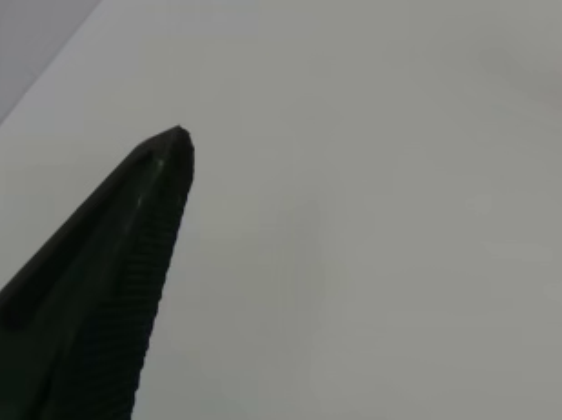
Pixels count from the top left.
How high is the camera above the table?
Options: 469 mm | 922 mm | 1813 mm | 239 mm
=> 239 mm
